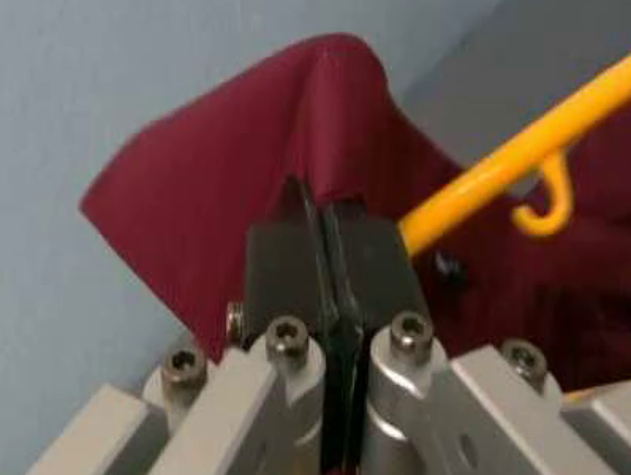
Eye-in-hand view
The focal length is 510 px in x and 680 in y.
Q: Depth reading at point (x=3, y=59)? [meters] Answer in a sentence.
A: That's 0.410 m.
Q: Out of point (x=535, y=83) and point (x=453, y=35), which is closer in? Tell me briefly.
A: Going with point (x=535, y=83).
Q: I'd like to know which is nearer the camera: point (x=73, y=396) or point (x=79, y=18). Answer in a sentence.
A: It looks like point (x=79, y=18) is nearer.
Q: Is it more than 0.3 m from the camera to point (x=48, y=219)?
A: yes
Q: how far away is point (x=535, y=83) from point (x=73, y=396)
[meters] Tell me briefly.
A: approx 0.544 m
Q: Tell me the distance from the viewpoint to point (x=470, y=60). [meters] Tell me briefly.
A: 0.628 m or so.
Q: How far is point (x=79, y=18) away from point (x=453, y=35)? [meters] Answer in a sentence.
A: It comes to 0.450 m.
